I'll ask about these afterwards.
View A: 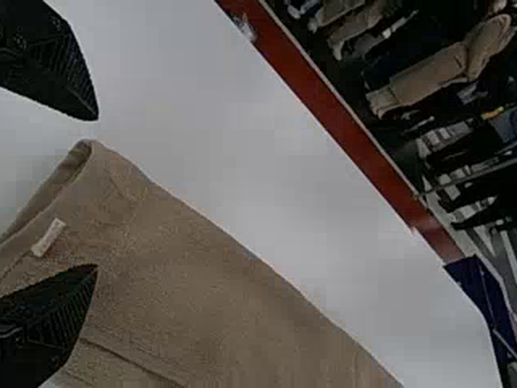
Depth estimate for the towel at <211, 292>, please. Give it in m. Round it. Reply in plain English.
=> Along the camera's viewing axis, the towel at <211, 292> is 0.33 metres out.
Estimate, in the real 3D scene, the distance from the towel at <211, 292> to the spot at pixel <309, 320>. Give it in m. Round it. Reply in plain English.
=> Straight-line distance, the towel at <211, 292> to the spot at pixel <309, 320>: 0.14 metres.
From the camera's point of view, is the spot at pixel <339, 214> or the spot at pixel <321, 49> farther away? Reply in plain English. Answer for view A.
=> Comparing the spot at pixel <321, 49> with the spot at pixel <339, 214>, the object at greater depth is the spot at pixel <321, 49>.
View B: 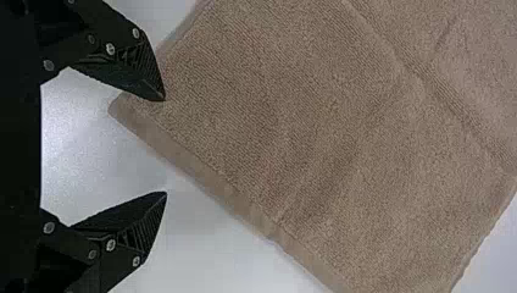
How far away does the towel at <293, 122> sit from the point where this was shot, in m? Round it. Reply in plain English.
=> From the viewpoint of this photo, the towel at <293, 122> is 0.21 metres away.
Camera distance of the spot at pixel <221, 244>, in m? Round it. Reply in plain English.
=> The camera is separated from the spot at pixel <221, 244> by 0.20 metres.
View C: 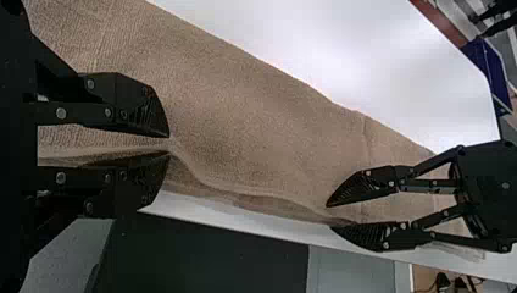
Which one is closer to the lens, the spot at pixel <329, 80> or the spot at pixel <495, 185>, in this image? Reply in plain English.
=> The spot at pixel <329, 80> and the spot at pixel <495, 185> differ in depth, and the closer of them is the spot at pixel <495, 185>.
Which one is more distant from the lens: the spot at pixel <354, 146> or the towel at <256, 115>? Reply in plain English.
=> As for the spot at pixel <354, 146> and the towel at <256, 115>, the farther away is the spot at pixel <354, 146>.
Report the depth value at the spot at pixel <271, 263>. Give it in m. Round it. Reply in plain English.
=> The spot at pixel <271, 263> sits 0.80 metres from the camera.
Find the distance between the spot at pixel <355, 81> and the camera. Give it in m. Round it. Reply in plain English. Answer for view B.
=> In camera coordinates, the spot at pixel <355, 81> has a depth of 0.23 metres.
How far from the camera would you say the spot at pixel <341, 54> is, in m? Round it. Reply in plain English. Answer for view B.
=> The camera depth at the spot at pixel <341, 54> is 0.22 metres.
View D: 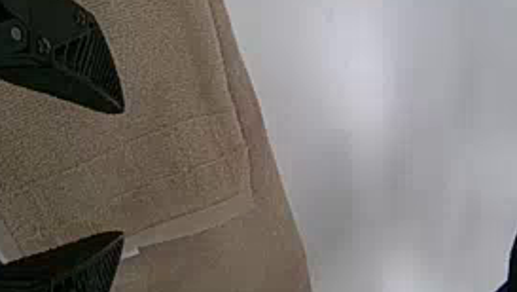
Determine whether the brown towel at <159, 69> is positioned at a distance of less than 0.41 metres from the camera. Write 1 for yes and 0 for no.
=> 1
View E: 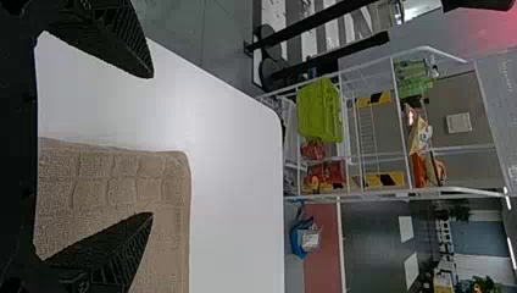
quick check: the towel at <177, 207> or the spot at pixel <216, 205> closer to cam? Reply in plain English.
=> Of the towel at <177, 207> and the spot at pixel <216, 205>, the shallower in depth is the towel at <177, 207>.
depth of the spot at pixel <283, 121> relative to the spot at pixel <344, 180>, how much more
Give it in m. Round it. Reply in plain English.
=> Measured from the camera, the spot at pixel <283, 121> sits behind the spot at pixel <344, 180> by 0.50 metres.
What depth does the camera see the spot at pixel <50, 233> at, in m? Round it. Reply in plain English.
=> By my estimate, the spot at pixel <50, 233> is 0.21 metres from the camera.
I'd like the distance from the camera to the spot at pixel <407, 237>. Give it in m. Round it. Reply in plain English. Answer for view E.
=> The spot at pixel <407, 237> sits 6.27 metres from the camera.
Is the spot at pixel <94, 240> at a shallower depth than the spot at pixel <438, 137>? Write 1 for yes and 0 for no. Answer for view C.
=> 0
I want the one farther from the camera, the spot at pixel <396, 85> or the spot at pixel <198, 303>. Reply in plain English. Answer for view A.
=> Measured from the camera, the farther of the spot at pixel <396, 85> and the spot at pixel <198, 303> is the spot at pixel <396, 85>.
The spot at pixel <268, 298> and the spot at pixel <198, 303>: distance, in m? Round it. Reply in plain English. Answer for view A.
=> Measured in 3D, the distance from the spot at pixel <268, 298> to the spot at pixel <198, 303> is 0.09 metres.
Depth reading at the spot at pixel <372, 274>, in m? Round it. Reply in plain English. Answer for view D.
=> Seen from the camera, the spot at pixel <372, 274> lies at a depth of 0.47 metres.
